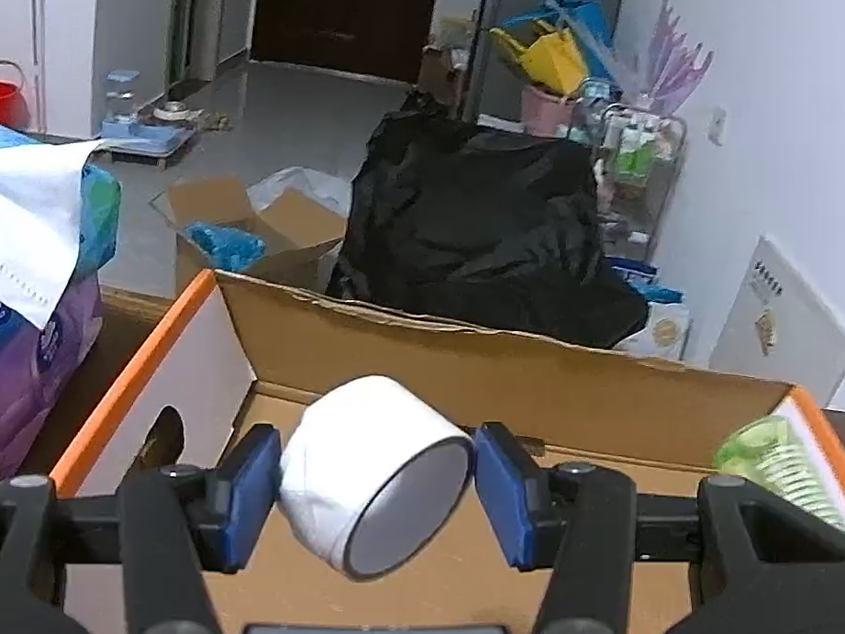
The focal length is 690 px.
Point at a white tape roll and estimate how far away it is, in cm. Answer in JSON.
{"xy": [375, 468], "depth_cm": 13.2}
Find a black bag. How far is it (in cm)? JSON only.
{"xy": [467, 224], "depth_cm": 136.0}
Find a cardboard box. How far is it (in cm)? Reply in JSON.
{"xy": [243, 352], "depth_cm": 35.5}
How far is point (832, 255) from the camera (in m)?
1.009
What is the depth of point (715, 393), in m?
0.334
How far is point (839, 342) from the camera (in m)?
0.930
